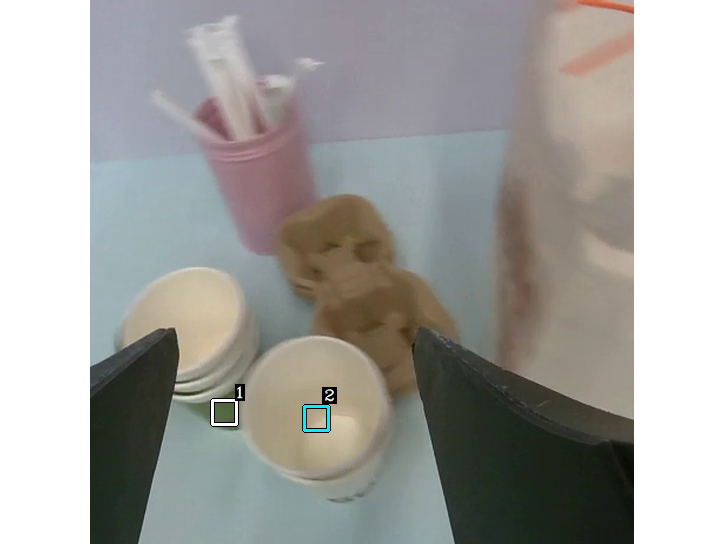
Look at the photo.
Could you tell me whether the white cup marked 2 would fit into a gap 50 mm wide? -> Nope
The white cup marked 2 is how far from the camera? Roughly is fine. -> About 341 mm
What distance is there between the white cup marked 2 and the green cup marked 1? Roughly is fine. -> About 70 mm
